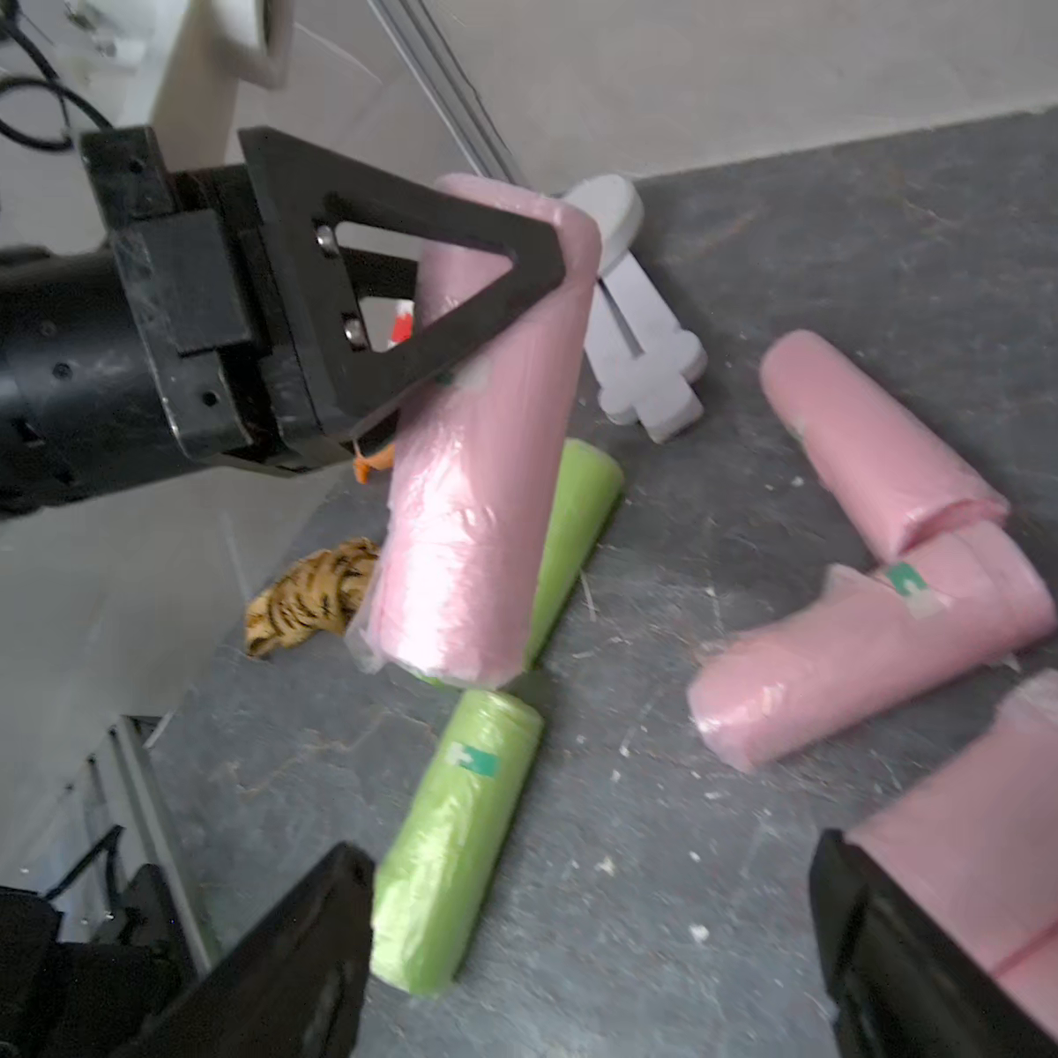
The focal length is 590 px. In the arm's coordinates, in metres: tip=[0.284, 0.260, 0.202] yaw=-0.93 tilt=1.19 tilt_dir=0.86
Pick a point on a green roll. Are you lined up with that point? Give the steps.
Green roll: pixel (437, 865)
Spot straight below the gripper: (838, 966)
Offset right in the picture ≈ -0.174 m
Offset up in the picture ≈ 0.040 m
Picture right, in the arm's axes = (cos(yaw), sin(yaw)) = (cos(-0.93), sin(-0.93)) = (0.598, -0.802)
Picture up, in the arm's axes = (-sin(yaw), cos(yaw)) = (0.802, 0.598)
Move = offset right × picture right + offset up × picture up = -0.174 × (0.598, -0.802) + 0.040 × (0.802, 0.598) = (-0.072, 0.163) m
Target = tip + move = (0.284, 0.260) + (-0.072, 0.163) = (0.212, 0.423) m
Distance to move = √((-0.072)² + 0.163²) = 0.178 m
Lined up (within 0.02 m)? 0.178 ≥ 0.02, so no
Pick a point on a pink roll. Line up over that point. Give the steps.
Pink roll: pixel (902, 482)
Spot straight below the gripper: (838, 966)
Offset right in the picture ≈ 0.073 m
Offset up in the picture ≈ 0.163 m
Picture right, in the arm's axes = (cos(yaw), sin(yaw)) = (cos(-0.93), sin(-0.93)) = (0.598, -0.802)
Picture up, in the arm's axes = (-sin(yaw), cos(yaw)) = (0.802, 0.598)
Move = offset right × picture right + offset up × picture up = 0.073 × (0.598, -0.802) + 0.163 × (0.802, 0.598) = (0.174, 0.039) m
Target = tip + move = (0.284, 0.260) + (0.174, 0.039) = (0.458, 0.299) m
Distance to move = √(0.174² + 0.039²) = 0.178 m
Lined up to begin with (within 0.02 m)? 0.178 ≥ 0.02, so no
